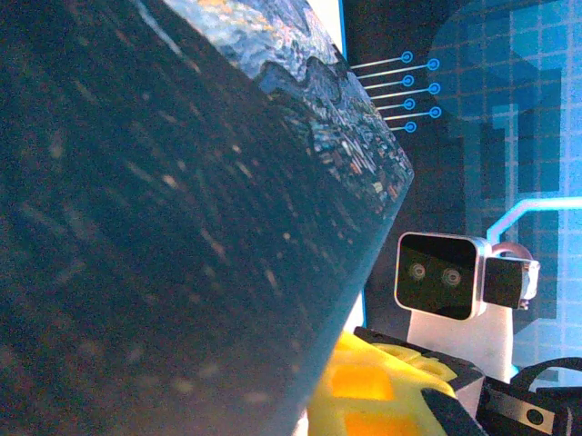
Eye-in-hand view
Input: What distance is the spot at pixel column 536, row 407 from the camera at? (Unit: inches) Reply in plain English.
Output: About 5.9 inches.
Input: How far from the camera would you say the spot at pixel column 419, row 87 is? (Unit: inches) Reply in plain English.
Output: Depth: 22.3 inches.
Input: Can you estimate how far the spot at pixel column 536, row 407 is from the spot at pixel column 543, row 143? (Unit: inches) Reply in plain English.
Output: About 19.3 inches.
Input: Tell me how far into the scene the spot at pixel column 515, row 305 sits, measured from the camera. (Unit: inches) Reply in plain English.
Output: I'd estimate 6.5 inches.
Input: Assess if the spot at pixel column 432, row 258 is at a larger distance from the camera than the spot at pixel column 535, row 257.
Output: no
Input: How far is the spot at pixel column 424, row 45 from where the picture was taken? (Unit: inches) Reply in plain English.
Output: Its depth is about 21.8 inches.
